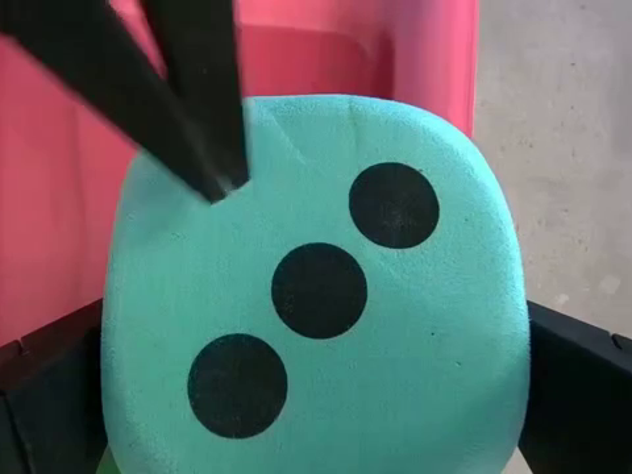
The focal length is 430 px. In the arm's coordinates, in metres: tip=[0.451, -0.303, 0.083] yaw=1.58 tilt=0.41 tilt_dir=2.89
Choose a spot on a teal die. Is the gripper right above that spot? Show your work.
Teal die: at (312, 285)
Going straight down, the gripper lands at: (312, 309)
Gap right in the picture ≈ -0.008 m
Gap up in the picture ≈ 0.009 m
Picture right, in the arm's axes = (cos(yaw), sin(yaw)) = (cos(1.58), sin(1.58)) = (-0.009, 1.000)
Picture up, in the arm's axes = (-sin(yaw), cos(yaw)) = (-1.000, -0.009)
Move = gap right × picture right + gap up × picture up = -0.008 × (-0.009, 1.000) + 0.009 × (-1.000, -0.009) = (-0.009, -0.008) m
Target = tip + move = (0.451, -0.303) + (-0.009, -0.008) = (0.442, -0.311) m
Length of the move = √((-0.009)² + (-0.008)²) = 0.012 m
Lined up (within 0.02 m)? 0.012 < 0.02, so yes
